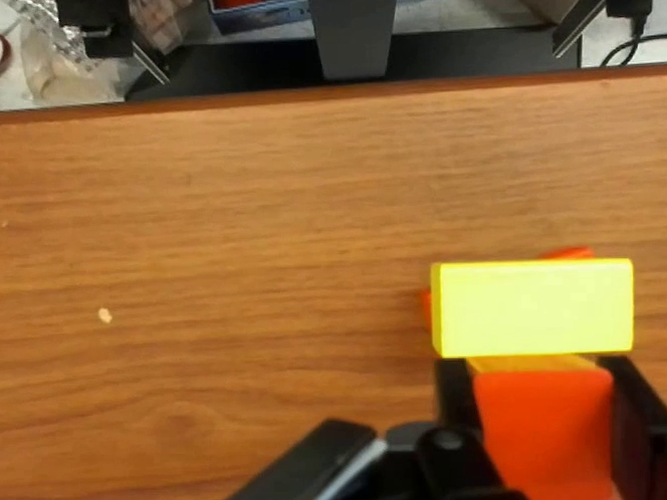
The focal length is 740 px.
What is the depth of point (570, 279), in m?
0.186
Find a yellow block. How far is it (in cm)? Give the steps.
Pixel: (534, 308)
Edge pixels: (432, 311), (633, 304)
Apparent size = sqrt((633 - 432)**2 + (311 - 304)**2) = 201 px
Physical size ~ 5.1 cm
Distance = focal length * physical size / apparent size = 740 * 5.1 / 201 = 18.8 cm
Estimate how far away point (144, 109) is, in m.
0.277
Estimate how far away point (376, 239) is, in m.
0.284
